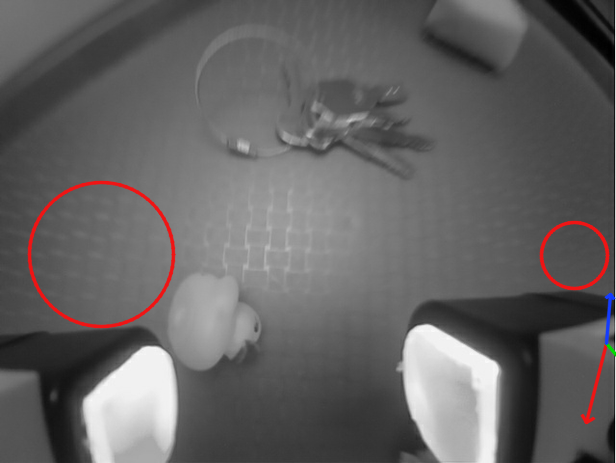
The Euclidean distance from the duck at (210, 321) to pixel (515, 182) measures 14.6 cm.
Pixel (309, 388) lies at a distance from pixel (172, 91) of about 13.5 cm.
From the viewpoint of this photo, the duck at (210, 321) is 9.8 cm away.
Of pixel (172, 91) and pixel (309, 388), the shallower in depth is pixel (309, 388).
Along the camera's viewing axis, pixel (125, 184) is 12.6 cm out.
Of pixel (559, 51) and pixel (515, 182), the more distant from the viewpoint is pixel (559, 51).
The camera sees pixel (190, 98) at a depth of 13.7 cm.
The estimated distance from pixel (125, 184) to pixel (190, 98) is 4.7 cm.
